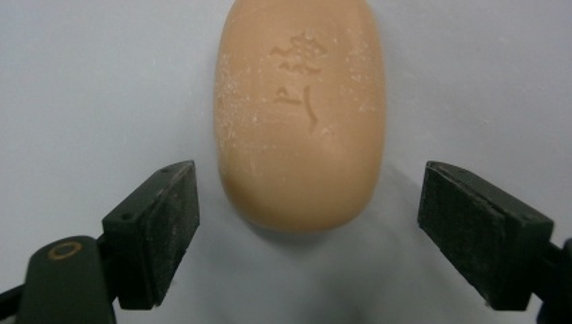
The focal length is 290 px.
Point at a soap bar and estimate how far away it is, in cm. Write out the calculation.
Pixel: (301, 84)
Endpoints: (215, 116), (383, 116)
Size in pixels = 383 − 215 = 168 px
Real size ≈ 5.4 cm
Depth = focal length × real size / size in pixels = 290 × 5.4 / 168 = 9.3 cm
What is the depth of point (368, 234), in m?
0.11
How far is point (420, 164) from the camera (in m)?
0.11
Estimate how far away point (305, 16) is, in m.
0.09
